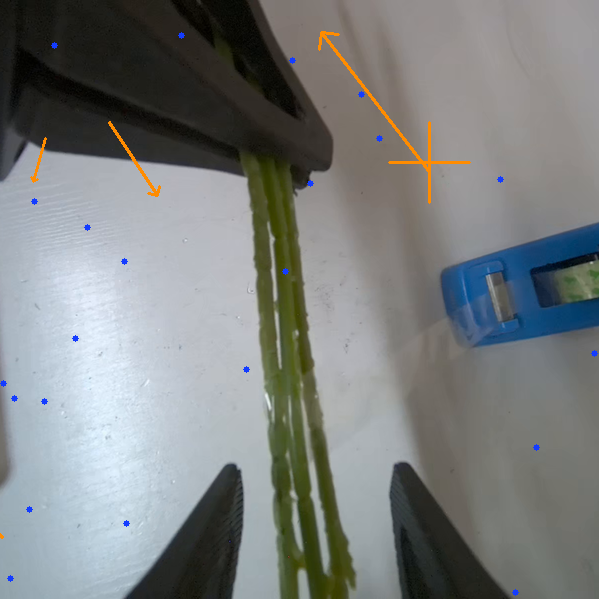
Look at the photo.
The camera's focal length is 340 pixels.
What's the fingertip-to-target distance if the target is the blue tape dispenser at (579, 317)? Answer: 17.7 centimeters
